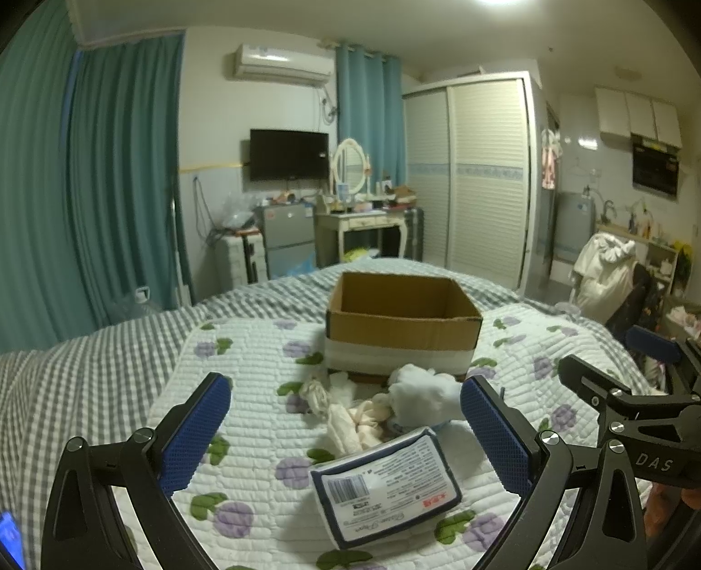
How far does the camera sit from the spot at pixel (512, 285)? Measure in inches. The depth is 82.9 in.
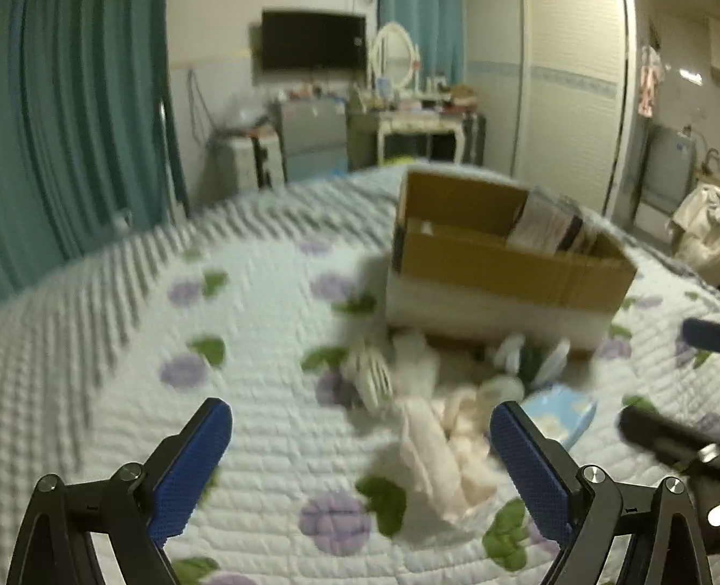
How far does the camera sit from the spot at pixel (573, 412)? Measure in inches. The depth is 7.3 in.
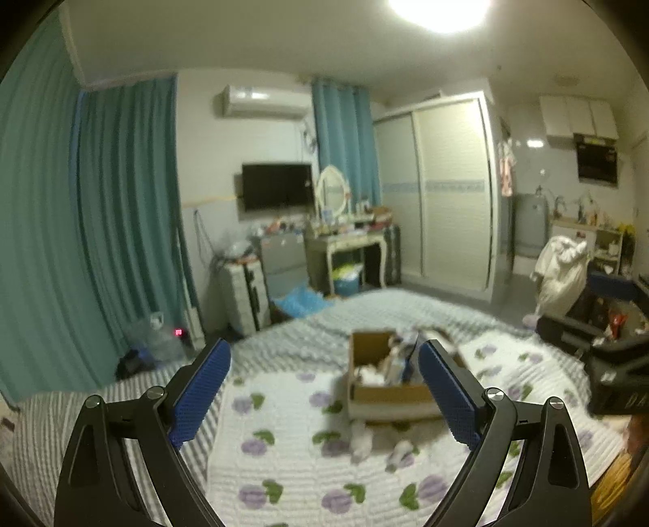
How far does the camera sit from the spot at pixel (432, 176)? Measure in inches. The depth is 86.9 in.
